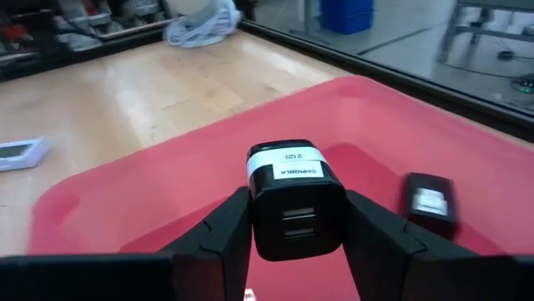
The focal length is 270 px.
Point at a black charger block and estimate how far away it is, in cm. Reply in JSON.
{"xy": [294, 199], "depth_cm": 8.9}
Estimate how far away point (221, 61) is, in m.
0.471
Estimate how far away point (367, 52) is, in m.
2.585
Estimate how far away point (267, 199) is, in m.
0.088
